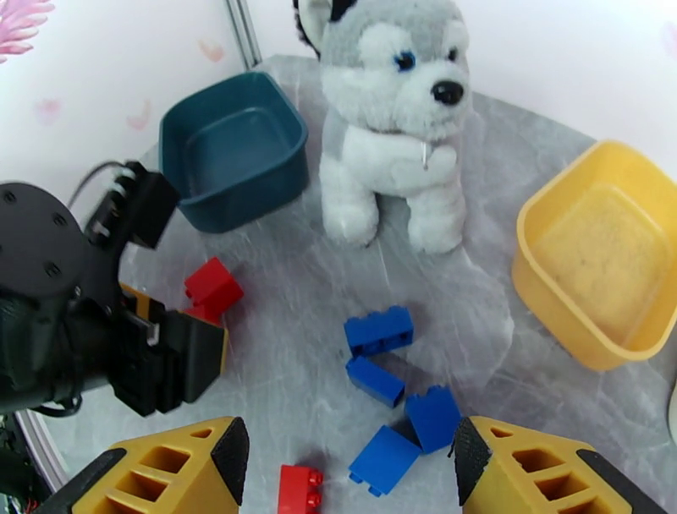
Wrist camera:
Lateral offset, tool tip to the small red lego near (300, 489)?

32 mm to the left

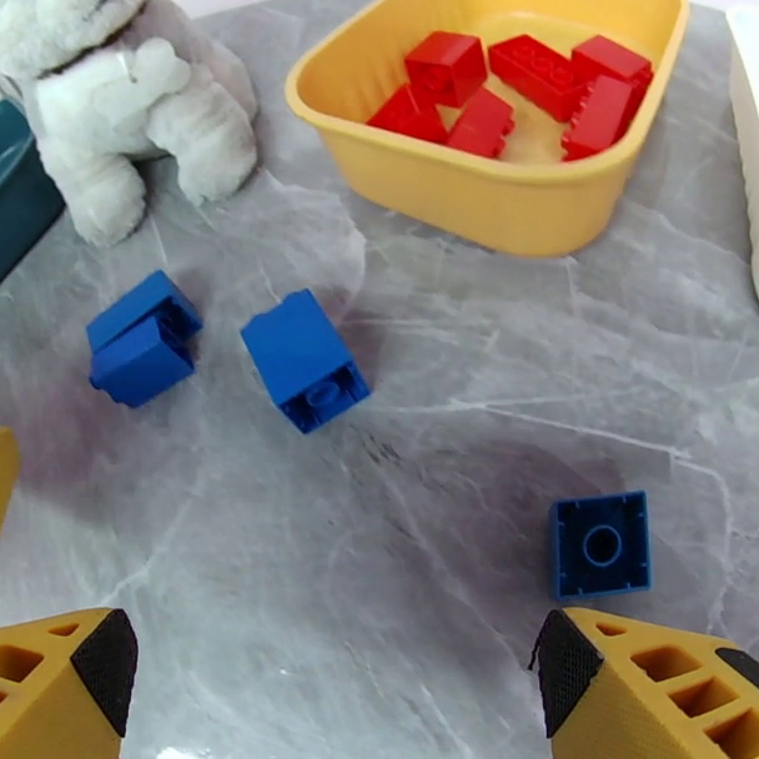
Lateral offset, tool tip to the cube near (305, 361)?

12 mm to the left

